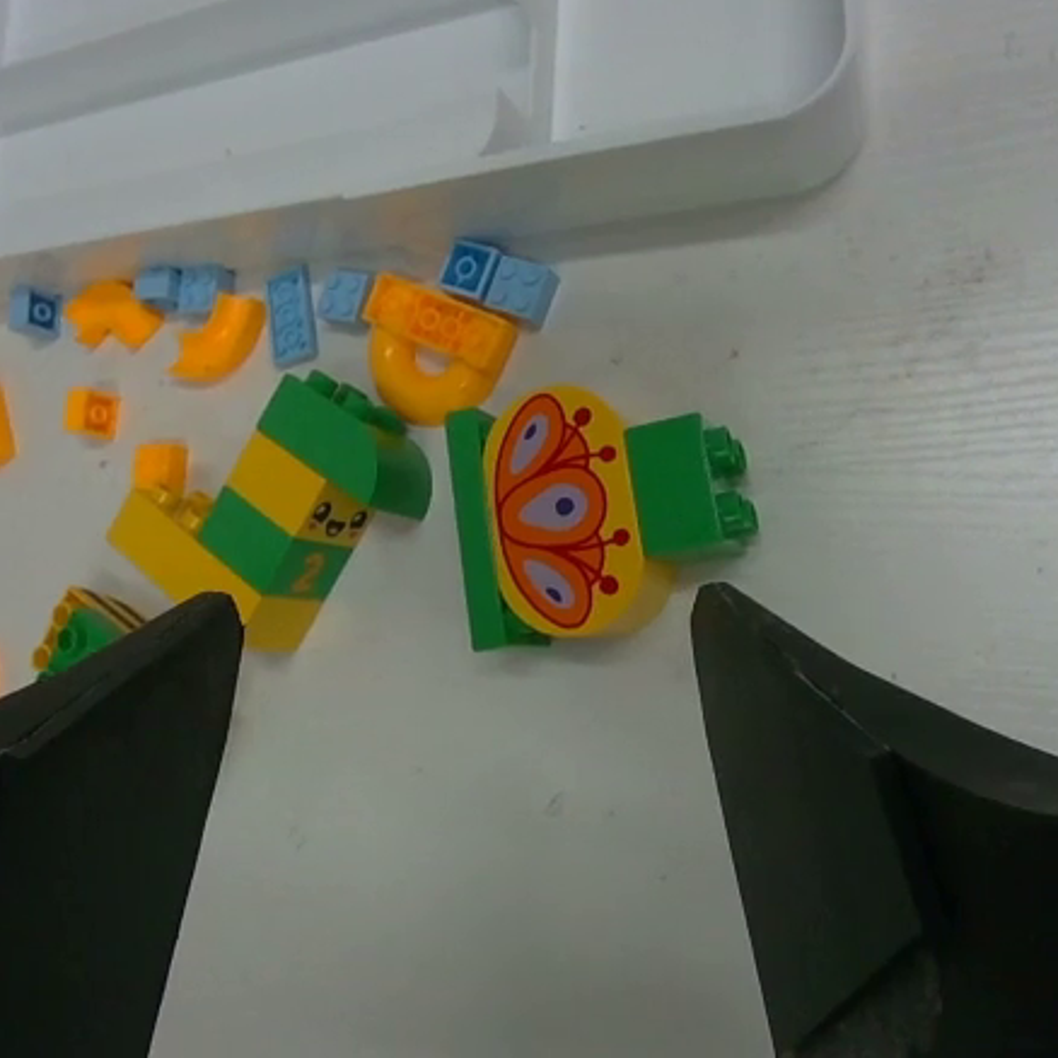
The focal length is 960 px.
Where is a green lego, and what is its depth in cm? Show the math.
Location: (682, 455)
Edge pixels: (679, 416), (704, 556)
Size in the image = √((704 − 679)² + (556 − 416)²) = 142 px
True size ≈ 3.4 cm
Depth = focal length × true size / size in the image = 960 × 3.4 / 142 = 23.0 cm
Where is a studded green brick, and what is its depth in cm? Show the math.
Location: (291, 568)
Edge pixels: (204, 521), (332, 584)
Size in the image = √((332 − 204)² + (584 − 521)²) = 143 px
True size ≈ 4.2 cm
Depth = focal length × true size / size in the image = 960 × 4.2 / 143 = 28.2 cm
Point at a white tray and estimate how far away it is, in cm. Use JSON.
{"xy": [237, 80], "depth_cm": 34.4}
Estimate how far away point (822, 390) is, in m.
0.245
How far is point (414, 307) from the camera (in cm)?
28.9
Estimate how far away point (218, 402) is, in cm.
32.9
